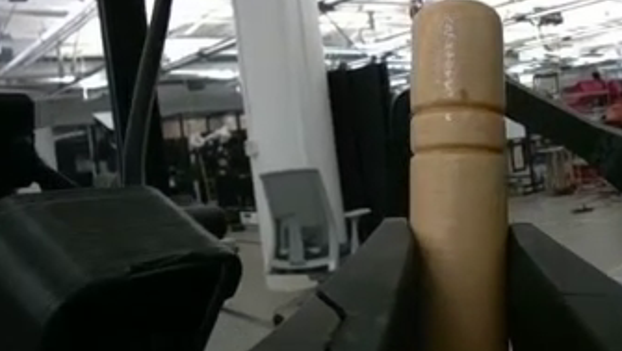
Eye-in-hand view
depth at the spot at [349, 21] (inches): 201
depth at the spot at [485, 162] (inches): 4
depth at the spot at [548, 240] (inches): 4
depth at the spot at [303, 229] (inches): 145
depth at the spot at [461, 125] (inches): 4
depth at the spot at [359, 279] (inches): 3
